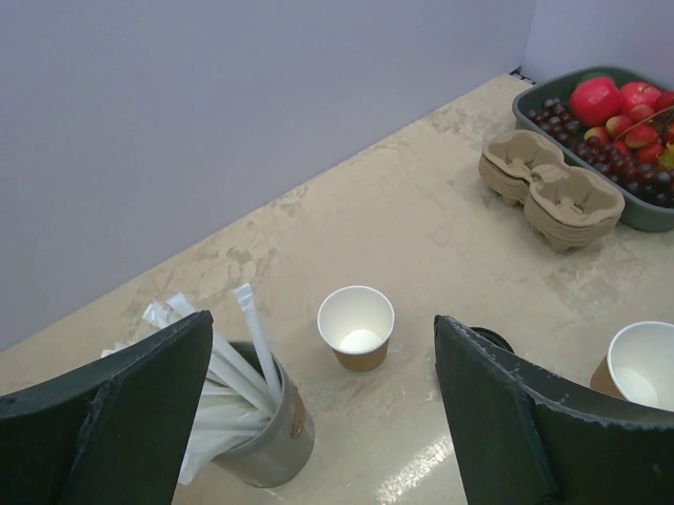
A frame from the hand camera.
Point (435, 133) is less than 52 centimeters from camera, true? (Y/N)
N
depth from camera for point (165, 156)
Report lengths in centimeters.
The depth is 57.6 centimeters.
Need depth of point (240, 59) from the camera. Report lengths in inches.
Close to 21.9 inches.
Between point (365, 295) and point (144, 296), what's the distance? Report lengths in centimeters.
I'd say 36.7 centimeters.
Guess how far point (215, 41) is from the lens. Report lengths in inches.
Depth: 20.6 inches.
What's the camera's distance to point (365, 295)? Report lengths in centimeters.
It's 49.5 centimeters away.
